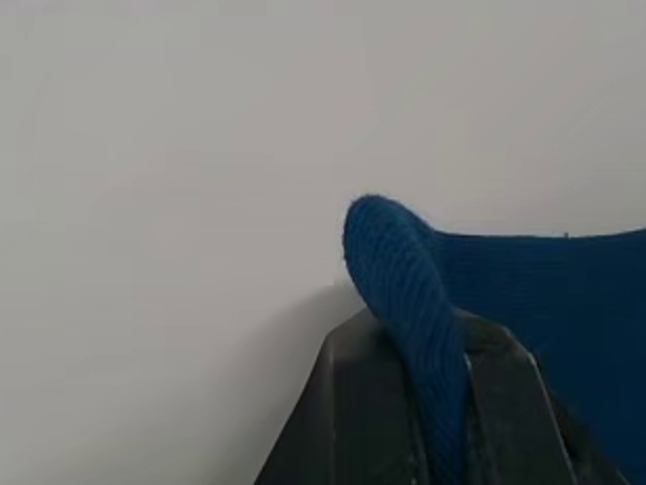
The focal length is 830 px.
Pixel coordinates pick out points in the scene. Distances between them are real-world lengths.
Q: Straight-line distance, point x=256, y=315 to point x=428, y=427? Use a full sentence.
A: Between point x=256, y=315 and point x=428, y=427, the distance is 5.8 centimetres.
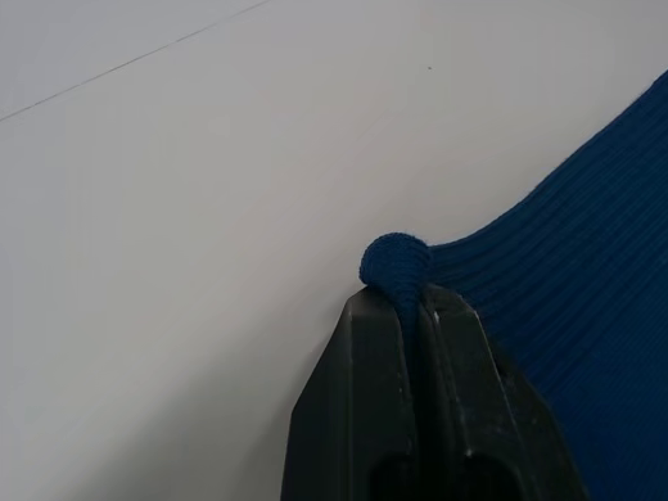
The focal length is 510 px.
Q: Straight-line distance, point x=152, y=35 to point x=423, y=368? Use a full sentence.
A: Between point x=152, y=35 and point x=423, y=368, the distance is 17.4 centimetres.
